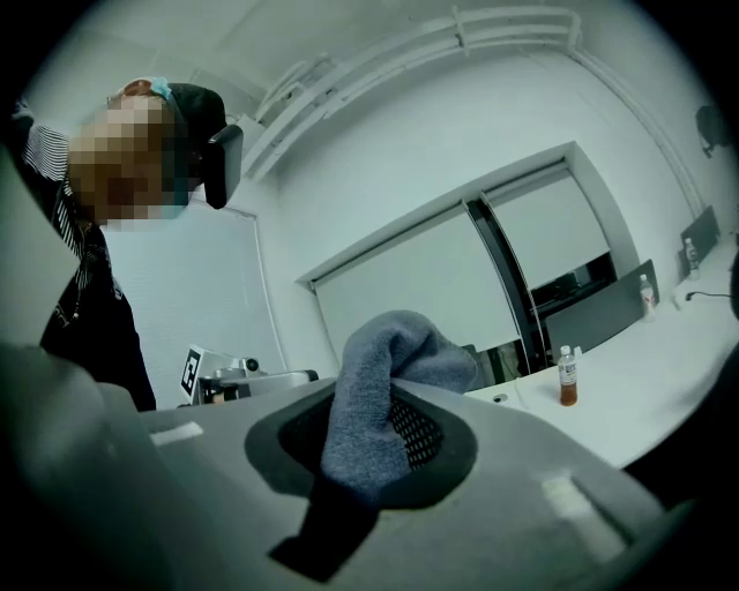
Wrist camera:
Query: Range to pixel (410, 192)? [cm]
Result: 73.6 cm
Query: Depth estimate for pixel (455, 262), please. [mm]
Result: 698 mm
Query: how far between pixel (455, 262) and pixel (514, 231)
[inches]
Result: 13.2 in
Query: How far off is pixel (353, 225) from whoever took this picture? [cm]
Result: 84.1 cm
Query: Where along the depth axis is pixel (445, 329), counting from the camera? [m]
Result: 0.704 m
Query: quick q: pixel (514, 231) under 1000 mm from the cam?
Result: yes
